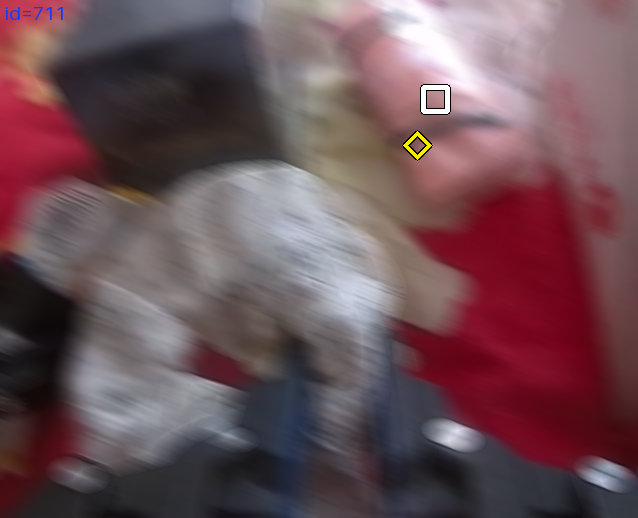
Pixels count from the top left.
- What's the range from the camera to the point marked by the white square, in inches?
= 6.0
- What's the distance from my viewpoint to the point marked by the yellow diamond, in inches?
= 5.9
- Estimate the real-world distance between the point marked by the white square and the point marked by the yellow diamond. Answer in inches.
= 0.7
